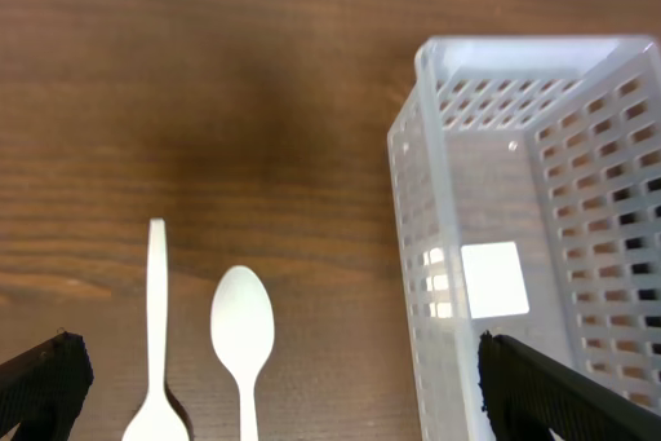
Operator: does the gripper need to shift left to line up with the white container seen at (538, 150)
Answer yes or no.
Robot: No
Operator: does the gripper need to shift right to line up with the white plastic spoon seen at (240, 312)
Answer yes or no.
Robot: No
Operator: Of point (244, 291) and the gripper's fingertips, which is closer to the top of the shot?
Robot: Point (244, 291)
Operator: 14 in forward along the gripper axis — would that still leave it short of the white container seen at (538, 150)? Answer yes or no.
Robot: No
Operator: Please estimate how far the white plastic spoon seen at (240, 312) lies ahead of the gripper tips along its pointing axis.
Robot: ~12.9 cm
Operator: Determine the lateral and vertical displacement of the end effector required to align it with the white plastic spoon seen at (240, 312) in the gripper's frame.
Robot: Left 2.3 cm / down 9.5 cm
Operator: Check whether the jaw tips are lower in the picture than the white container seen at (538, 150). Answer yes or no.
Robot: Yes
